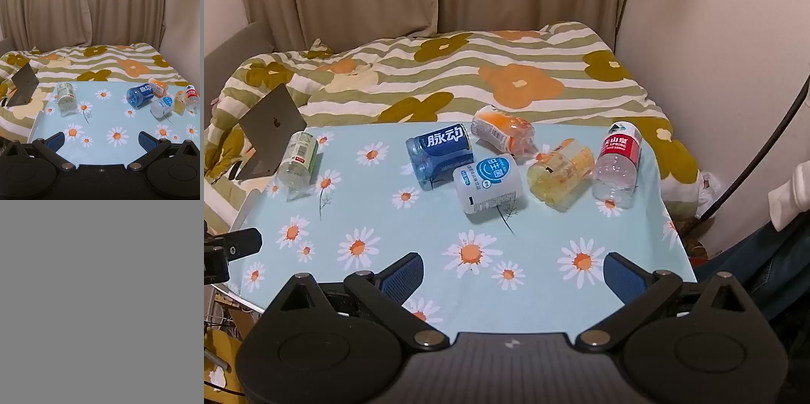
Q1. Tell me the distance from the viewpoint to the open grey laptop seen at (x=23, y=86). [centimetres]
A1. 64.6

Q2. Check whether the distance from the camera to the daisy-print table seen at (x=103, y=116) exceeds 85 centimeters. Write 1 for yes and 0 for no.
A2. 0

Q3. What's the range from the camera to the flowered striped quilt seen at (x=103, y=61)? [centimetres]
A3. 95.6

